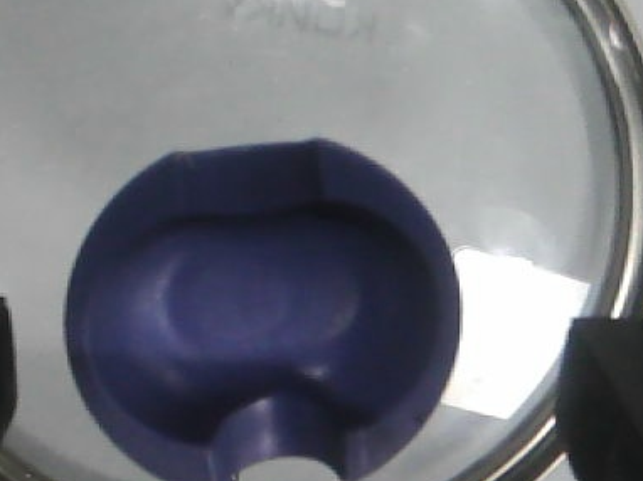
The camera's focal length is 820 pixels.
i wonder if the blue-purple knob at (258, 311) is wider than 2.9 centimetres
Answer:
Yes.
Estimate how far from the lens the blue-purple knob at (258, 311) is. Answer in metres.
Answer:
About 0.13 metres.
